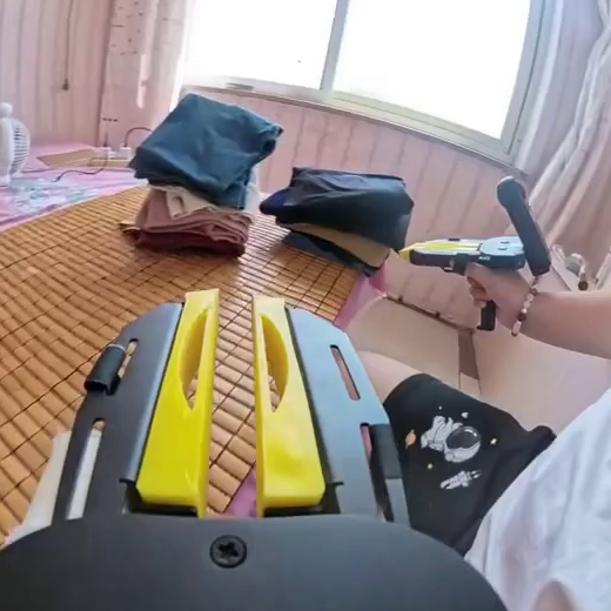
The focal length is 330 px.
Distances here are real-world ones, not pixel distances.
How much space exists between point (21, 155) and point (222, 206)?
99.5 centimetres

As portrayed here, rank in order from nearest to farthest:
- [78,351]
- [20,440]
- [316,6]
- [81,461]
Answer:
[81,461], [20,440], [78,351], [316,6]

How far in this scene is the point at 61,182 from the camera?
0.912 meters

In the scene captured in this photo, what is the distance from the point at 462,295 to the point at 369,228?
1211mm

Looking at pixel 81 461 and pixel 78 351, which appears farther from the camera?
pixel 78 351

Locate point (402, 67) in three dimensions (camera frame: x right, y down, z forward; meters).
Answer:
(0.538, -1.166, 1.381)

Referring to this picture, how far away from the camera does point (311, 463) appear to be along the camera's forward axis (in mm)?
69

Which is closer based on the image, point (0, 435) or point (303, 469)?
point (303, 469)

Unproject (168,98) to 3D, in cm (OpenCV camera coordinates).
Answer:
(-73.6, -119.0, 153.9)

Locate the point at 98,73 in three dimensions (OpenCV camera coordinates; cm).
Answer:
(-128.3, -153.1, 152.7)

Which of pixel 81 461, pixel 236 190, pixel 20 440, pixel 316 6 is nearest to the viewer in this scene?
pixel 81 461

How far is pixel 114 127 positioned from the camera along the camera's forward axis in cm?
171.3

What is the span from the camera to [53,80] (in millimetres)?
1272

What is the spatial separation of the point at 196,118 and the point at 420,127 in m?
1.198

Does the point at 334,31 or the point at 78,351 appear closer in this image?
the point at 78,351

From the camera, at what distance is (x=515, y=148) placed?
4.376 ft

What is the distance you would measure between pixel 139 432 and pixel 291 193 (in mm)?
752

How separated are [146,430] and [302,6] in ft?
6.723

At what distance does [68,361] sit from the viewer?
36.0cm

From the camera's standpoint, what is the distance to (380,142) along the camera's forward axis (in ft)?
4.829

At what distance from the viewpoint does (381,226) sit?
0.745 meters

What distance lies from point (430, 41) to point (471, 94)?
0.328 metres

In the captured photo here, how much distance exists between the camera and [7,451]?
0.232m
